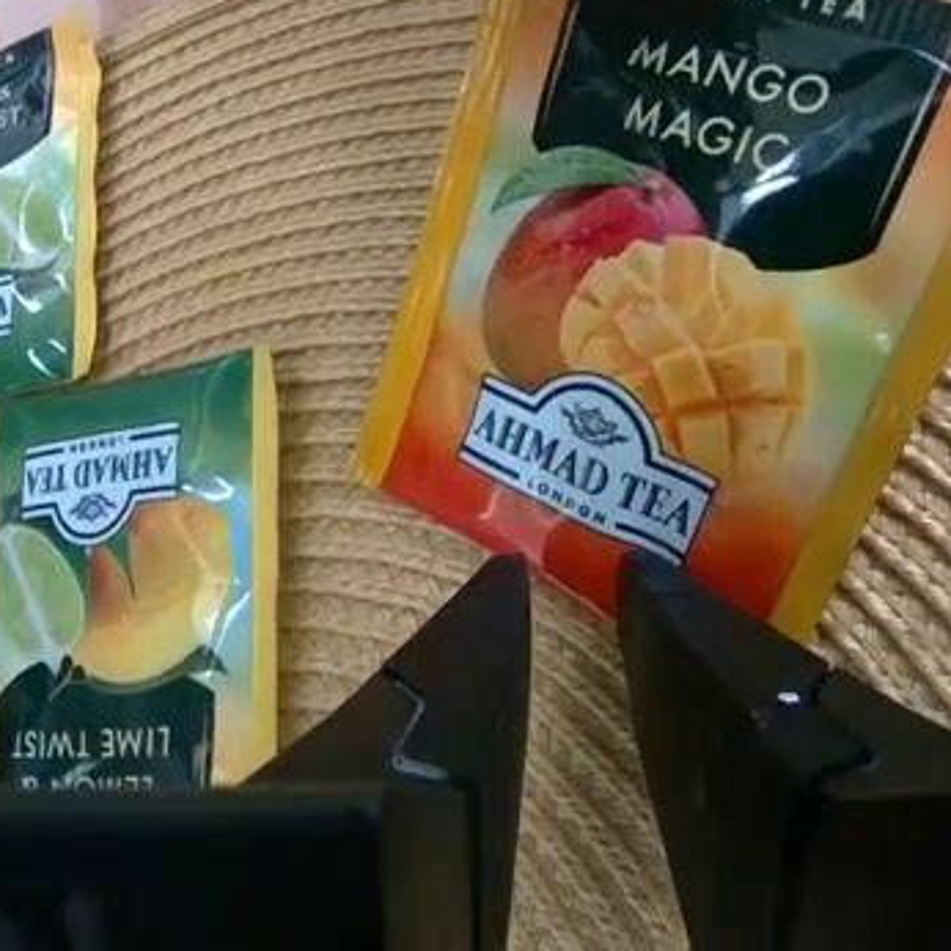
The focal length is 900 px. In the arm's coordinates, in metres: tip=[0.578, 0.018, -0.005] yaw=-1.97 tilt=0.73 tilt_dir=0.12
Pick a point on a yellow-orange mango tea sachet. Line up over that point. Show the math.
Yellow-orange mango tea sachet: pixel (737, 320)
Going straight down, the gripper lands at: (595, 607)
Error right in the picture ≈ 0.020 m
Error up in the picture ≈ 0.031 m
Picture right, in the arm's axes = (cos(yaw), sin(yaw)) = (cos(-1.97), sin(-1.97)) = (-0.389, -0.921)
Picture up, in the arm's axes = (-sin(yaw), cos(yaw)) = (0.921, -0.389)
Move = error right × picture right + error up × picture up = 0.020 × (-0.389, -0.921) + 0.031 × (0.921, -0.389) = (0.021, -0.030) m
Goal = tip + move = (0.578, 0.018) + (0.021, -0.030) = (0.599, -0.012) m
Length of the move = √(0.021² + (-0.030)²) = 0.037 m
Already lined up (within 0.02 m)? 0.037 ≥ 0.02, so no
